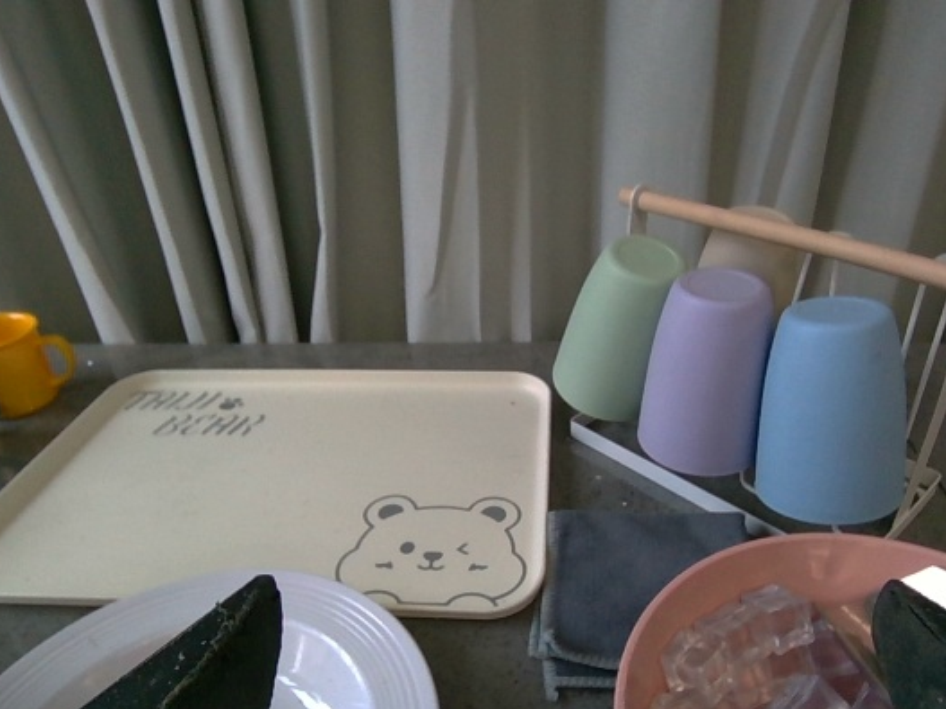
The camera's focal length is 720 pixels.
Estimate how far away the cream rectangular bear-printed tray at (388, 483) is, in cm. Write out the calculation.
Physical span ≈ 38.1 cm
Opposite edges: (9, 483), (546, 495)
Apparent span = √((546 − 9)² + (495 − 483)²) = 537 px
Depth = focal length × physical span / apparent span = 720 × 38.1 / 537 = 51.1 cm
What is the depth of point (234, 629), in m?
0.085
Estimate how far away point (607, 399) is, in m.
0.466
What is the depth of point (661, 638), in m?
0.285
